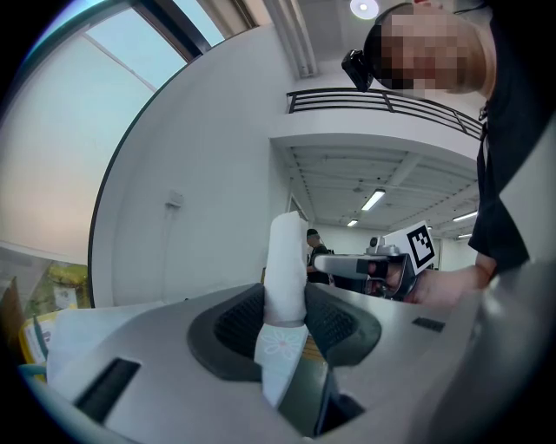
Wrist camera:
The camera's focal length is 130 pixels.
camera depth of the point at [332, 169]: 2.43 m
closer to viewer the point at [187, 255] vs the point at [303, 134]: The point at [187, 255]
depth reading for the point at [221, 257]: 1.04 m
the point at [349, 231] camera distance: 5.75 m
the point at [162, 212] camera depth: 0.57 m
the point at [303, 134] to the point at [187, 255] straight line: 1.71 m
camera depth of the point at [317, 174]: 2.76 m
d(the point at [349, 231], the point at [221, 257]): 6.04 m
